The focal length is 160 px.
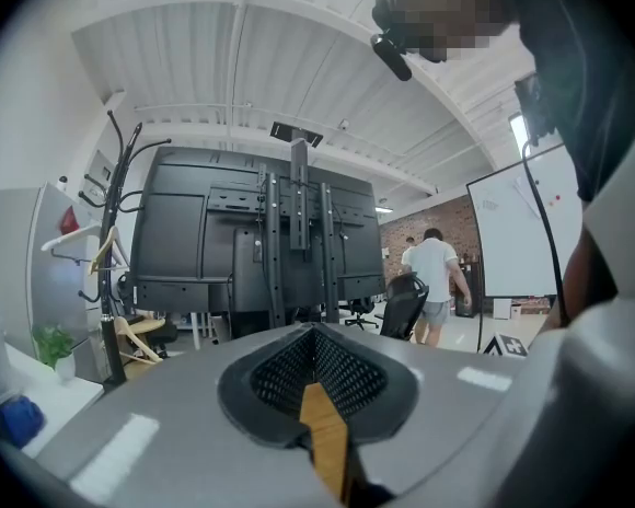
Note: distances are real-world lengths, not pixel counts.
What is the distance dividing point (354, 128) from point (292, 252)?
219.2 centimetres

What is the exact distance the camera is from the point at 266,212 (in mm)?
526

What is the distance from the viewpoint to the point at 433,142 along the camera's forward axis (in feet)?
6.540

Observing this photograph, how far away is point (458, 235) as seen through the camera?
3.043 metres

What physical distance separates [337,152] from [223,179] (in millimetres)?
2220

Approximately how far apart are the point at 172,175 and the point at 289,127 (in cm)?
55.1

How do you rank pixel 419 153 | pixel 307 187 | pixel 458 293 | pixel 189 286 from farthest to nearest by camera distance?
pixel 458 293
pixel 419 153
pixel 307 187
pixel 189 286

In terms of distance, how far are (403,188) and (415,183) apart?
0.358m

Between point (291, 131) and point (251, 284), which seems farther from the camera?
point (291, 131)

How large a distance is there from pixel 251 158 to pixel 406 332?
1.501 meters

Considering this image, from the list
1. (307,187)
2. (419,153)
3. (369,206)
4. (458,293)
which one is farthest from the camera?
(458,293)

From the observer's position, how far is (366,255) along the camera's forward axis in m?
0.853

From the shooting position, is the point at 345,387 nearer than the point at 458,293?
Yes

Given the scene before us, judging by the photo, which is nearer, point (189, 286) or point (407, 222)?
point (189, 286)

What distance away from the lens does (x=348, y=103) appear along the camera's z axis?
146.3 cm

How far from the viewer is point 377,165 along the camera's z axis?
2.627 m

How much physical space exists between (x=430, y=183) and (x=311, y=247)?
13.866ft

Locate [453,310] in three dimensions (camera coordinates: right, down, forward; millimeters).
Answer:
(2882, 1231, 2840)

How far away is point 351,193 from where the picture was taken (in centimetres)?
87.6

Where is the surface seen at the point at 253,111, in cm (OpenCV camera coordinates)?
(-76.2, -167.6, 148.7)

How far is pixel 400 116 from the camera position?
159.5cm

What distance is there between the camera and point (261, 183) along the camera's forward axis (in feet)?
1.876

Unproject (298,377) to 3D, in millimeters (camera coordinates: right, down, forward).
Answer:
(-12, 81, 94)
